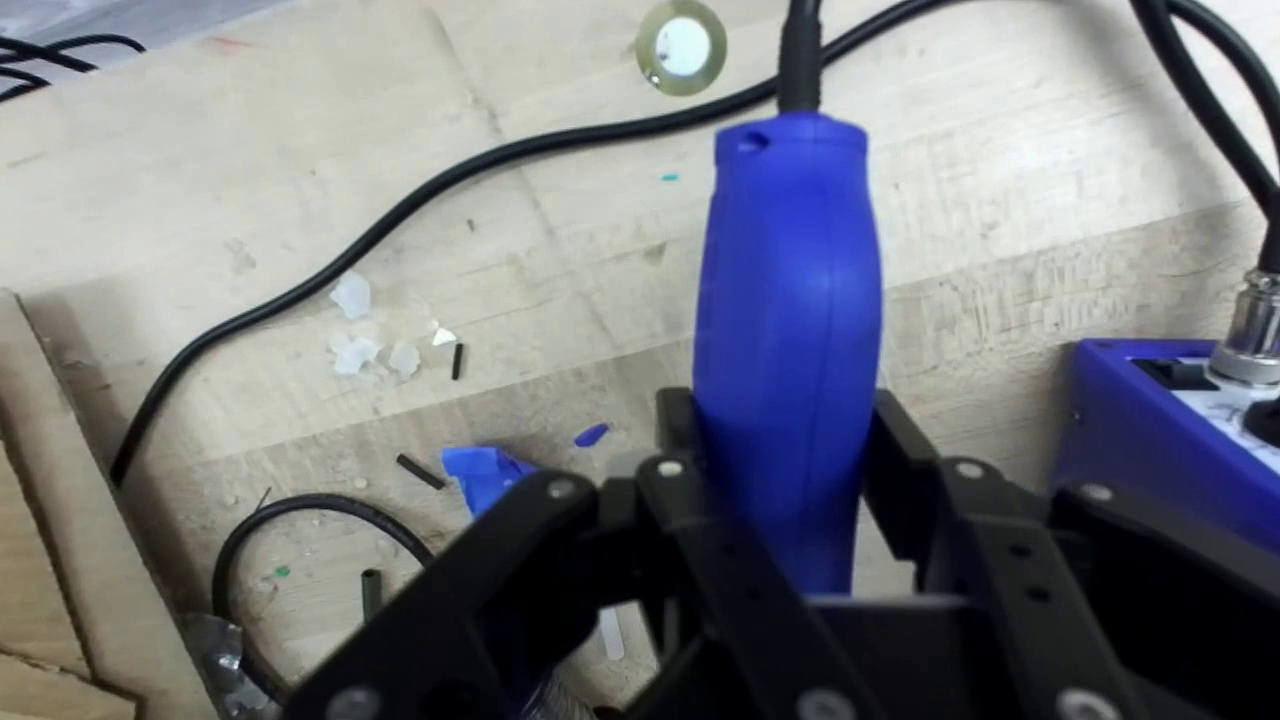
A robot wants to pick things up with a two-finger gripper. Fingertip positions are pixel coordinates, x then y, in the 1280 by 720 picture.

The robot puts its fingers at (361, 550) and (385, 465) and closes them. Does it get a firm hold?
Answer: Yes

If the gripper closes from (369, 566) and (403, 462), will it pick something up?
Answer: Yes

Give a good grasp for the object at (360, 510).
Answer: [[368, 537], [387, 484]]

